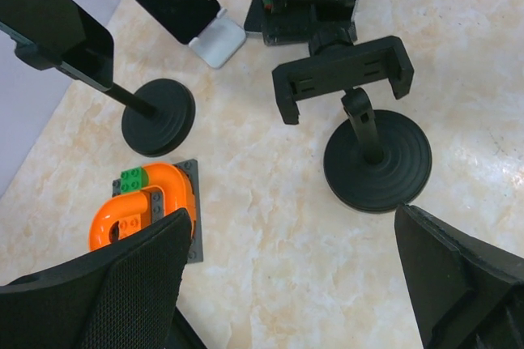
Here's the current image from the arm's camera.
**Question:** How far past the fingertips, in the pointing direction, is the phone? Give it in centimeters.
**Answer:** Still 19.4 centimetres.

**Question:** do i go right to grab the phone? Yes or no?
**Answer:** no

